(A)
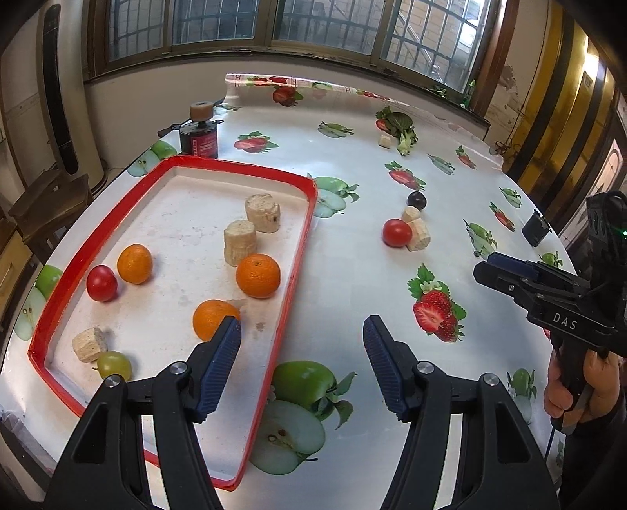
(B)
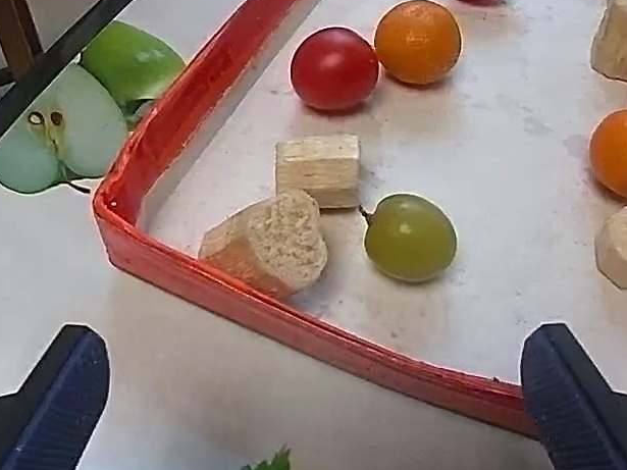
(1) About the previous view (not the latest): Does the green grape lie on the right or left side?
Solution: left
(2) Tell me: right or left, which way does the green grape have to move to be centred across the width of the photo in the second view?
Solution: left
